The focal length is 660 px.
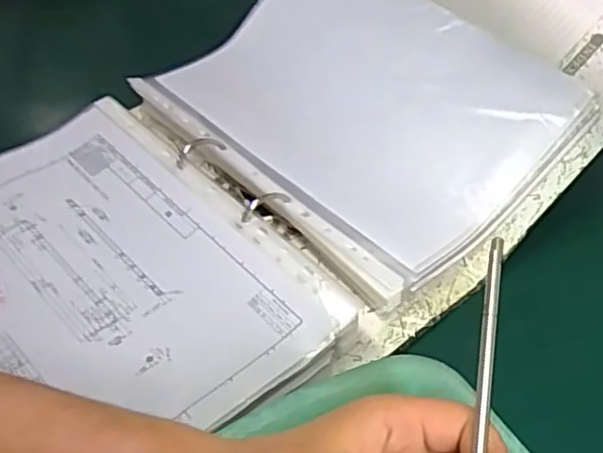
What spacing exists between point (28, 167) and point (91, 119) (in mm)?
64

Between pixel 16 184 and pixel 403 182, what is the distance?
0.291 metres

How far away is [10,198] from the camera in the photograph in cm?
53.3

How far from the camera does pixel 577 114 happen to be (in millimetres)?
495

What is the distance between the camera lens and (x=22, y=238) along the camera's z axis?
50.6 cm

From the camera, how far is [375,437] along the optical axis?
0.242 m

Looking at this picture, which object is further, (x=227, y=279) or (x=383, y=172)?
(x=383, y=172)

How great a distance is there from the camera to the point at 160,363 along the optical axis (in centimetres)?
41.9

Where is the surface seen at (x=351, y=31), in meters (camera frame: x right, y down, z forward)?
(0.048, -0.167, 0.599)

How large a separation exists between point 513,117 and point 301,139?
17.1 centimetres

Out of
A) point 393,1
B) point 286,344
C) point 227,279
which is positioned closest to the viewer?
point 286,344

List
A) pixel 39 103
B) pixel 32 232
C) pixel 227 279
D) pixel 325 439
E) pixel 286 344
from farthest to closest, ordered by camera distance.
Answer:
pixel 39 103
pixel 32 232
pixel 227 279
pixel 286 344
pixel 325 439

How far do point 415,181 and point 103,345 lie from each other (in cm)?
24.7

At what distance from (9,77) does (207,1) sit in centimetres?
24.2

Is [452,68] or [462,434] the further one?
[452,68]

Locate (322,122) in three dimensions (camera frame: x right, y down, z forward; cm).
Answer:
(2.1, -8.3, 55.9)

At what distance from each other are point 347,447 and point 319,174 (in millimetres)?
320

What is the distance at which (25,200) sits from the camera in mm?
532

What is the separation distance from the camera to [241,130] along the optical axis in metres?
0.578

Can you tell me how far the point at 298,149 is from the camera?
21.73 inches

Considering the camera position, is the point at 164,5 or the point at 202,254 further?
the point at 164,5

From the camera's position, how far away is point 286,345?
41.5 centimetres

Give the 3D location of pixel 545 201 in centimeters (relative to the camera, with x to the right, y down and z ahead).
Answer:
(18.6, -1.9, 48.4)
